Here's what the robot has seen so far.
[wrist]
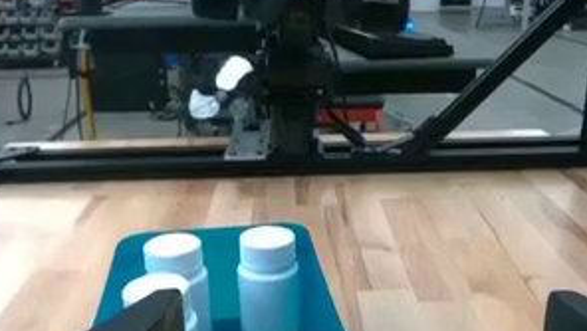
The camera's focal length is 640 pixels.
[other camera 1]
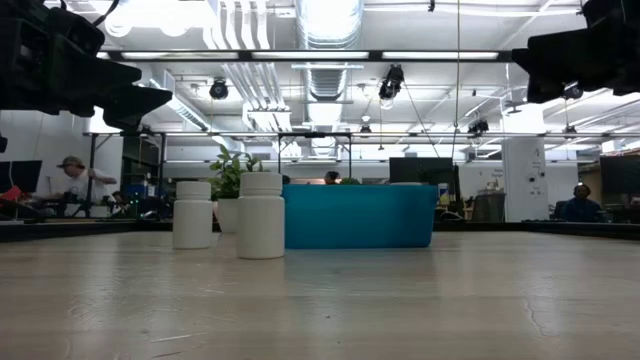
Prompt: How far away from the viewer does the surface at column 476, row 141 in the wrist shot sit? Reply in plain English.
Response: Roughly 79.7 centimeters.

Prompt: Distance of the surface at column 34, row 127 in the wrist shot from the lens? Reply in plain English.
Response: It's roughly 367.9 centimeters from the lens.

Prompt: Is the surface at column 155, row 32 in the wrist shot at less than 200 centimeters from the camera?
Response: Yes.

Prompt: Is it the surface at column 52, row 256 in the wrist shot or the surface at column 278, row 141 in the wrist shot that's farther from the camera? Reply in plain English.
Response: The surface at column 278, row 141 in the wrist shot is the more distant one.

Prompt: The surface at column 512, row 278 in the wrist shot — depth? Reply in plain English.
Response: I'd estimate 50.9 centimeters.

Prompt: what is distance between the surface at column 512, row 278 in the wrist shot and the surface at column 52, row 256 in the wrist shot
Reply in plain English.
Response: I get 39.3 centimeters.

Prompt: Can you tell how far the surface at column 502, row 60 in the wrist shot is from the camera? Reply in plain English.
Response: 73.7 centimeters, roughly.

